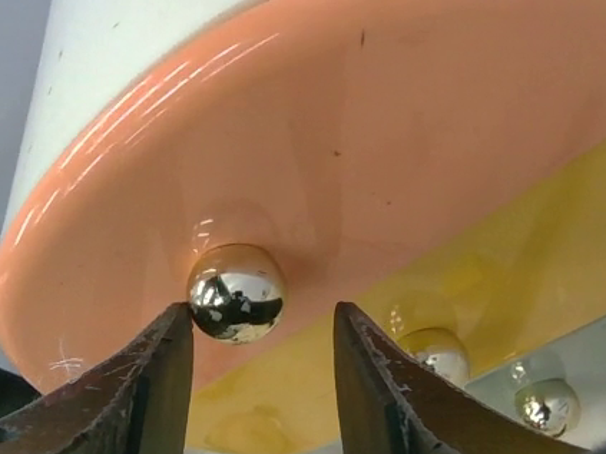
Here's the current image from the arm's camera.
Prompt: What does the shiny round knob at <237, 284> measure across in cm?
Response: 2.1

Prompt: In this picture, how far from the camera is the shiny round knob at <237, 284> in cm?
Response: 13.2

